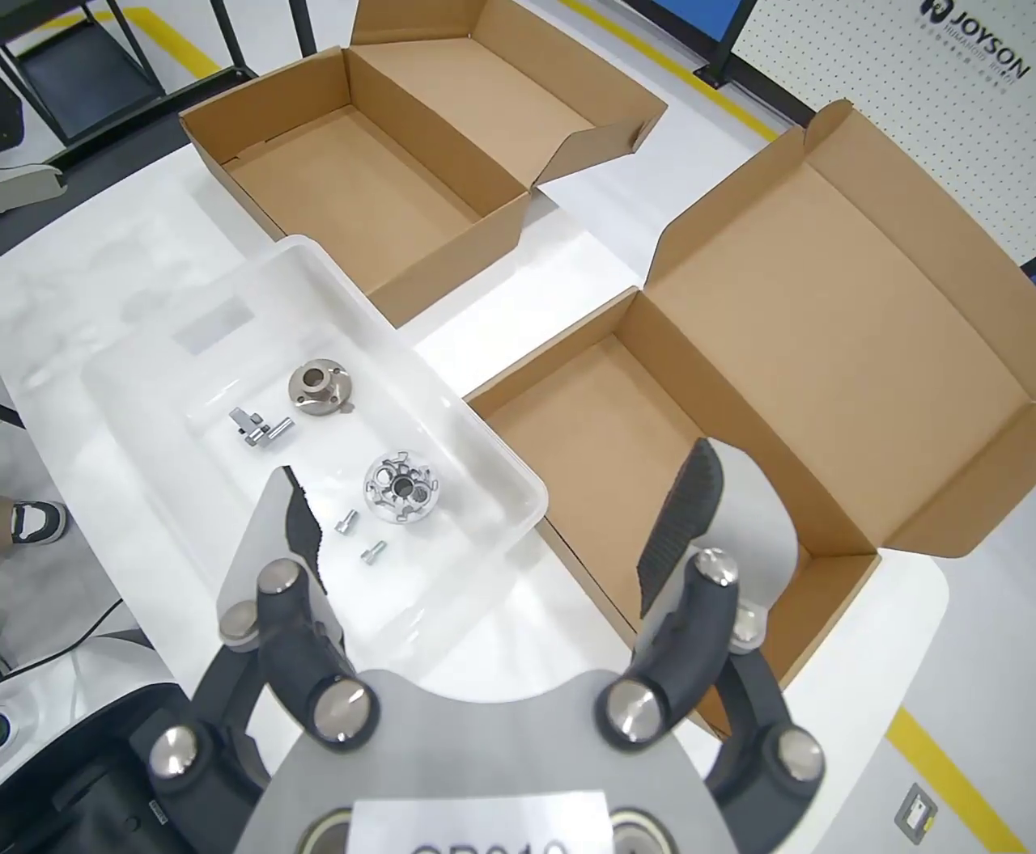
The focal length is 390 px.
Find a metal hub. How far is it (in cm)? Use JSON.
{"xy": [318, 386], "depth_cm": 34.3}
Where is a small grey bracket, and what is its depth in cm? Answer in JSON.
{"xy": [253, 428], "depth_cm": 33.2}
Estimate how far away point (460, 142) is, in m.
0.411
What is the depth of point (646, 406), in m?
0.404
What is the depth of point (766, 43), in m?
1.043
